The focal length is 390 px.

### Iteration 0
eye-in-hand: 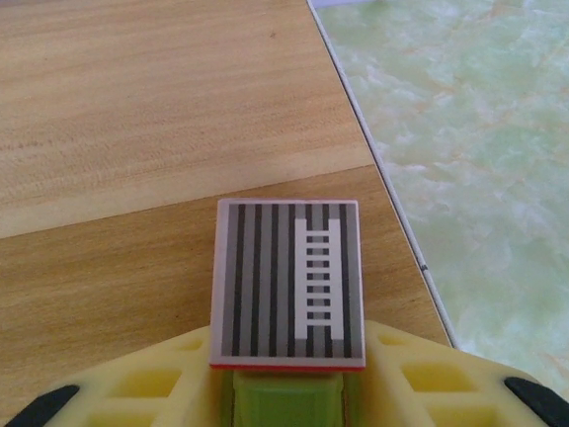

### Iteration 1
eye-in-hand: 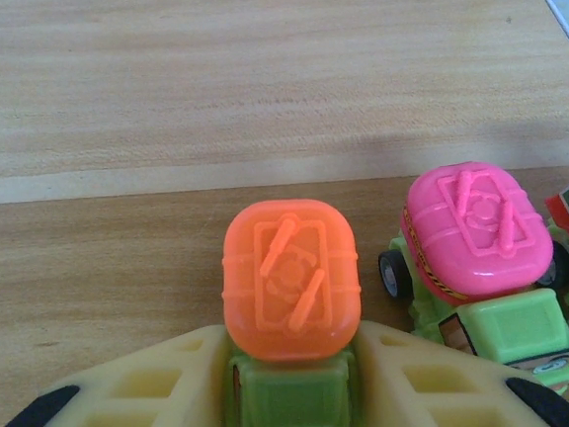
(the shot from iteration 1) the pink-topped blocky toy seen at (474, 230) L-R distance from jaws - 3.6 centimeters to the right.
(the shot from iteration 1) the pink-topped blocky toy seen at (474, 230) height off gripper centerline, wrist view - 3.3 centimeters up.
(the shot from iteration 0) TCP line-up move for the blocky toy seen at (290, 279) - 0.1 centimeters to the left, 3.0 centimeters up.
